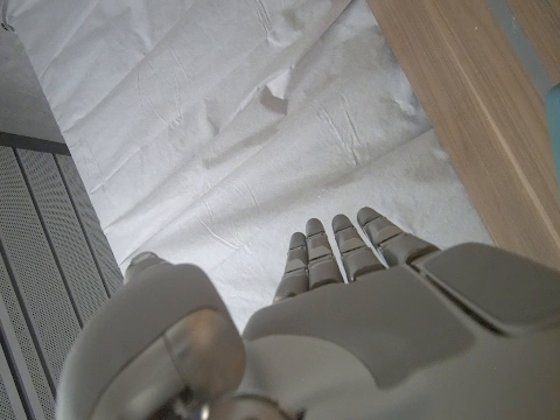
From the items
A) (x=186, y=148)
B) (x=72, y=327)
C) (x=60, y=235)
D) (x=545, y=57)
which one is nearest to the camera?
(x=545, y=57)

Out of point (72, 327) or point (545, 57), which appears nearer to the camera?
point (545, 57)

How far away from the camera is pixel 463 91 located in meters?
0.399

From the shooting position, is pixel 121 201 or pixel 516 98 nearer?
pixel 516 98

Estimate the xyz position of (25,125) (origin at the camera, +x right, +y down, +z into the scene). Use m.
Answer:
(-1.357, -0.414, 1.259)

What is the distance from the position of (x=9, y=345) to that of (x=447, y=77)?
5.058 ft

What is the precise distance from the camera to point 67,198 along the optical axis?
1.382 metres

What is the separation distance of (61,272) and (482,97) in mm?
1638

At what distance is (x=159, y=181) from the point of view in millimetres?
697

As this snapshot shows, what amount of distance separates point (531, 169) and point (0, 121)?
190.9 centimetres

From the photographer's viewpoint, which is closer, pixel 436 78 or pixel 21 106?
pixel 436 78

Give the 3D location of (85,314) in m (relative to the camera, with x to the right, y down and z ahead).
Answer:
(-0.992, 0.490, 1.198)

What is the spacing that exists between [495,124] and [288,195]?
0.366m

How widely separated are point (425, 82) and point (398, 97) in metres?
0.101

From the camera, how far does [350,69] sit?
0.591 metres

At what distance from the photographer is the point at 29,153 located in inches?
51.10

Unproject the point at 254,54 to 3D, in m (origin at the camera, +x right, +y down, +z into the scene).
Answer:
(-0.065, -0.346, 0.641)

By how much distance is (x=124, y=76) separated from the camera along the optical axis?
71.6 centimetres

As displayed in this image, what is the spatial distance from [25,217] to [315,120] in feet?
4.737

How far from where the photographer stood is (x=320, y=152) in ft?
2.036

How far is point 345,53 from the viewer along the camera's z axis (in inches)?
23.38

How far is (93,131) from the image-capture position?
0.736 m

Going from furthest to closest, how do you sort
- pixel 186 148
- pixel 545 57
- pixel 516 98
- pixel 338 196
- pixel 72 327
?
pixel 72 327, pixel 186 148, pixel 338 196, pixel 516 98, pixel 545 57
